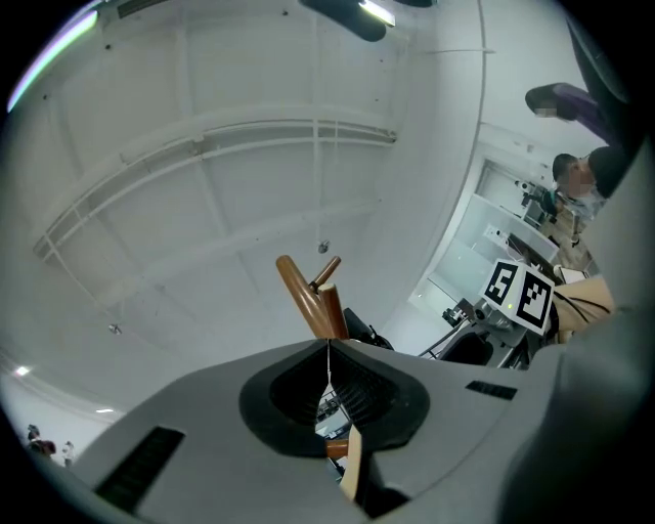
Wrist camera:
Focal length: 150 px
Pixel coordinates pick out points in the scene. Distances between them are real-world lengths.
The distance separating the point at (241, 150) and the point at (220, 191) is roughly 52.7 cm.
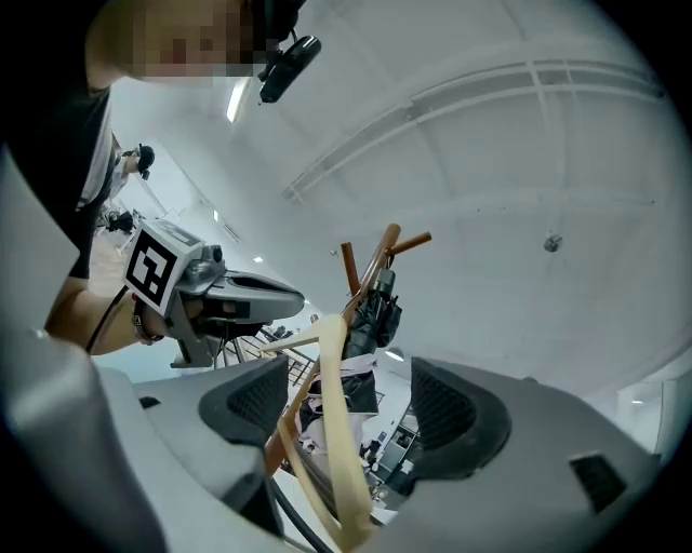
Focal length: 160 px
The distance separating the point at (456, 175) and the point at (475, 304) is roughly 260.5 cm.
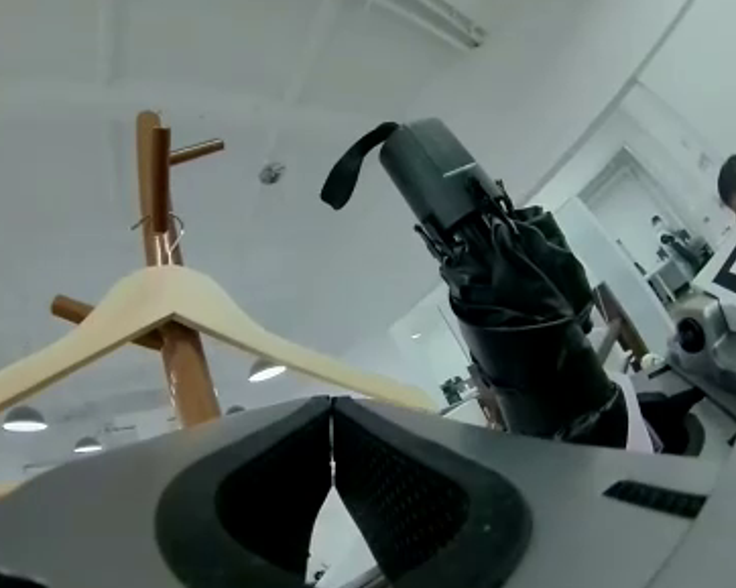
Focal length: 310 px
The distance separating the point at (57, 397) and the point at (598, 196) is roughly 1011.7 cm.
